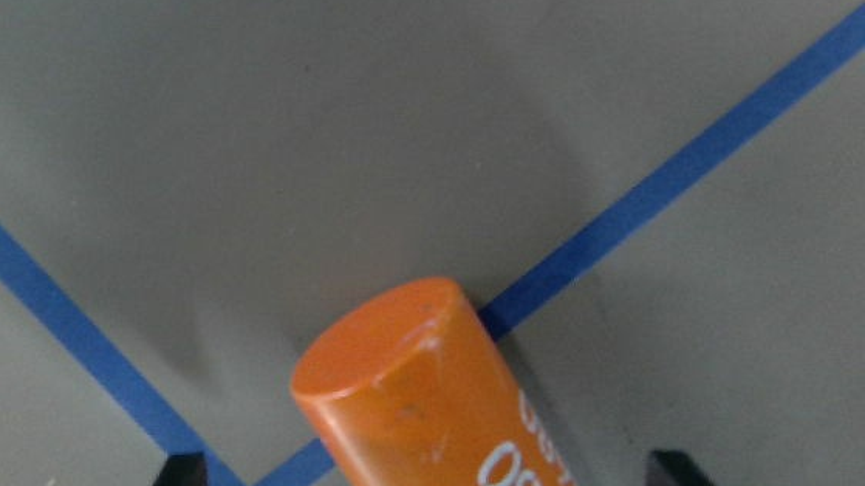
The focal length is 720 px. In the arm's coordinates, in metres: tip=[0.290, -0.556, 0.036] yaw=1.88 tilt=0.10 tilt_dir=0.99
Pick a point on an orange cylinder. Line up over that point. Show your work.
Orange cylinder: pixel (406, 387)
Going straight down, the gripper lands at: (429, 461)
Gap right in the picture ≈ -0.007 m
Gap up in the picture ≈ 0.023 m
Picture right, in the arm's axes = (cos(yaw), sin(yaw)) = (cos(1.88), sin(1.88)) = (-0.304, 0.953)
Picture up, in the arm's axes = (-sin(yaw), cos(yaw)) = (-0.953, -0.304)
Move = gap right × picture right + gap up × picture up = -0.007 × (-0.304, 0.953) + 0.023 × (-0.953, -0.304) = (-0.020, -0.014) m
Target = tip + move = (0.290, -0.556) + (-0.020, -0.014) = (0.270, -0.570) m
Length of the move = √((-0.020)² + (-0.014)²) = 0.024 m
Lined up before the move (within 0.02 m)? 0.024 ≥ 0.02, so no
